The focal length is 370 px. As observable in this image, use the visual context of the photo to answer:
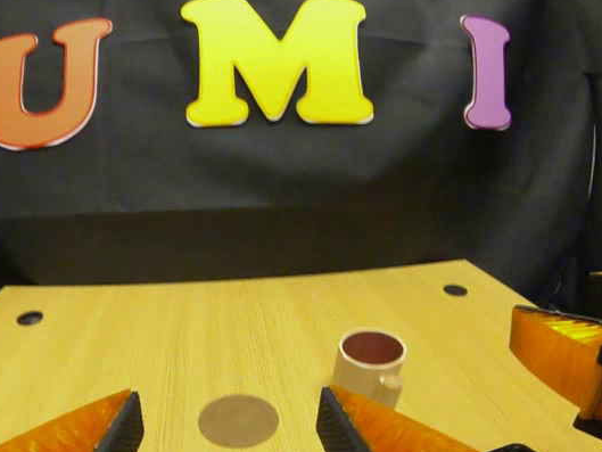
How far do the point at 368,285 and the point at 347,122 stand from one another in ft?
1.16

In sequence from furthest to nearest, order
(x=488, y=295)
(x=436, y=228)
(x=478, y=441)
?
1. (x=436, y=228)
2. (x=488, y=295)
3. (x=478, y=441)

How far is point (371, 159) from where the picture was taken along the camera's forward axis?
68.4 cm

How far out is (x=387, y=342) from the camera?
1.216ft

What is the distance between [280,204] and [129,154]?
295mm

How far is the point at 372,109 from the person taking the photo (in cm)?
66.1

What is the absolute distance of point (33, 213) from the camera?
1.807 ft

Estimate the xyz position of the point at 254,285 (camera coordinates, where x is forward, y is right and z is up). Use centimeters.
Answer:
(67.4, -8.7, -12.7)

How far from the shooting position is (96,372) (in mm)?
379

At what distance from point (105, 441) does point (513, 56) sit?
983 mm

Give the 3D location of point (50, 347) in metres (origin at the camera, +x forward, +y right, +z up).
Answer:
(0.410, -0.359, -0.200)

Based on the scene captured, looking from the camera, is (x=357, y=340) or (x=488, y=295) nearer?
(x=357, y=340)

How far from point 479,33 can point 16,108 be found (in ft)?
3.18

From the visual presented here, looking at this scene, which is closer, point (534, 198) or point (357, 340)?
point (357, 340)

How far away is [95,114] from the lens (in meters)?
0.55

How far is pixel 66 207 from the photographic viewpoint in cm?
56.9

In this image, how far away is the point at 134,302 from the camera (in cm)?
57.6

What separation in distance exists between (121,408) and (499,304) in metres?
0.70

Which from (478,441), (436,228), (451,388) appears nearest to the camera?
(478,441)

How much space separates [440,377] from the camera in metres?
0.42

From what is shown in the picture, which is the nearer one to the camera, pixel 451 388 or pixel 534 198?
pixel 451 388

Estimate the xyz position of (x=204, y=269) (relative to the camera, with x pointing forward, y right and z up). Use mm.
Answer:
(674, -184, -94)

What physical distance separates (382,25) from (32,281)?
3.004ft
